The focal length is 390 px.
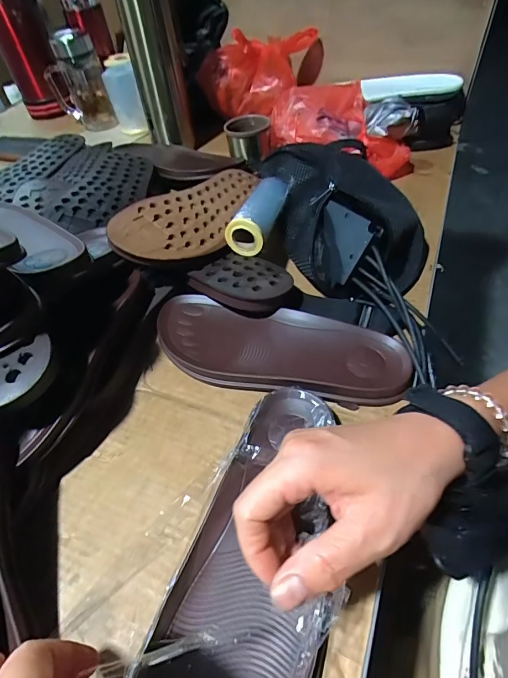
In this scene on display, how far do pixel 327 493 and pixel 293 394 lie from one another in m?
0.138

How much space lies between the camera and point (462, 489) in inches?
8.57

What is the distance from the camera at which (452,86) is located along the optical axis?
656mm

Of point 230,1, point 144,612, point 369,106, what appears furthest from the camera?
point 230,1

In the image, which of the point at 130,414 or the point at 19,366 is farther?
the point at 130,414

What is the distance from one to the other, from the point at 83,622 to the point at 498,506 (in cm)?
26.2

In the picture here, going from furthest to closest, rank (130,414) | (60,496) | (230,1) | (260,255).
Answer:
(230,1) → (260,255) → (130,414) → (60,496)

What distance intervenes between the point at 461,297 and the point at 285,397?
4.292ft

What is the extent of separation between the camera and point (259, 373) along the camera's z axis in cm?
35.3

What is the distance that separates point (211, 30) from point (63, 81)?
307mm

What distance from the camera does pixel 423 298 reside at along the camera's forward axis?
42.4 cm

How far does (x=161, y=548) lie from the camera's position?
11.02 inches

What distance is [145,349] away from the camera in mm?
389

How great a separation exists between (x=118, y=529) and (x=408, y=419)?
221 millimetres

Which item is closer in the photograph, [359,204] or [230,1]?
[359,204]

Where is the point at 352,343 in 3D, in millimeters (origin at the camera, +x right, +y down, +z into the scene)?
(91, 4, 363)

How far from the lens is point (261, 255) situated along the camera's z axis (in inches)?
17.43

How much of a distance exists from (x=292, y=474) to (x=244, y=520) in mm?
37

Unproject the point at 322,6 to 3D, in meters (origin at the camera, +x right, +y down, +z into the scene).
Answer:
(0.104, -0.500, 0.589)

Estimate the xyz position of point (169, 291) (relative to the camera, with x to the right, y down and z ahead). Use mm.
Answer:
(-93, -52, 430)

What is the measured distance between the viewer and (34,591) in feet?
0.857

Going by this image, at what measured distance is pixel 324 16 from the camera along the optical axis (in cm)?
61.8
